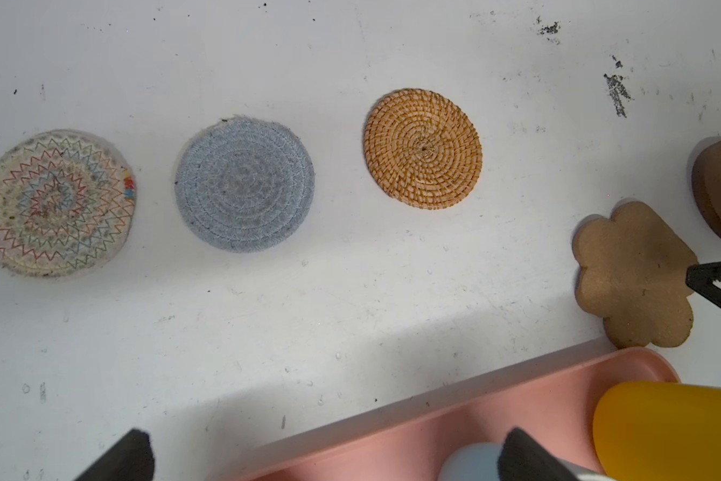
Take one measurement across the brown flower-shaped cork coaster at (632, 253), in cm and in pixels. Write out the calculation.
Actual size ≈ 12.1 cm
Opposite edges: (634, 202), (637, 345)
Size in the image = √((637 - 634)² + (345 - 202)²) = 143 px
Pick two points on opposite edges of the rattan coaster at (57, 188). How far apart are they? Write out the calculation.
Actual size ≈ 10.4 cm
Opposite edges: (54, 130), (54, 277)
Size in the image = 277 - 130 = 147 px
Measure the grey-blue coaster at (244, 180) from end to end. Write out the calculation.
Actual size ≈ 10.6 cm
Opposite edges: (177, 172), (311, 198)
Size in the image = √((311 - 177)² + (198 - 172)²) = 136 px
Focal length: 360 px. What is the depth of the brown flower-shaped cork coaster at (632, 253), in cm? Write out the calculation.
Depth = focal length · actual size / size in the image = 360 · 12.1 / 143 = 30.5 cm
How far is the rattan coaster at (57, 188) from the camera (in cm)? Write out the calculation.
Depth = focal length · actual size / size in the image = 360 · 10.4 / 147 = 25.5 cm
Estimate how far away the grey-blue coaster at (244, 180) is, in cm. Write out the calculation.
Depth = focal length · actual size / size in the image = 360 · 10.6 / 136 = 28.1 cm
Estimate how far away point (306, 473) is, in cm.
24.4
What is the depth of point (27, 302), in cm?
24.8
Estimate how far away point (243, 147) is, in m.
0.29
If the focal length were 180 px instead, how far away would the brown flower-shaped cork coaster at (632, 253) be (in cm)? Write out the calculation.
Depth = focal length · actual size / size in the image = 180 · 12.1 / 143 = 15.2 cm
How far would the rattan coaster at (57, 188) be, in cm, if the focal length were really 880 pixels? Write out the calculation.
Depth = focal length · actual size / size in the image = 880 · 10.4 / 147 = 62.3 cm
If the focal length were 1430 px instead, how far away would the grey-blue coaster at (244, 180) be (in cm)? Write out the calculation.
Depth = focal length · actual size / size in the image = 1430 · 10.6 / 136 = 111.5 cm
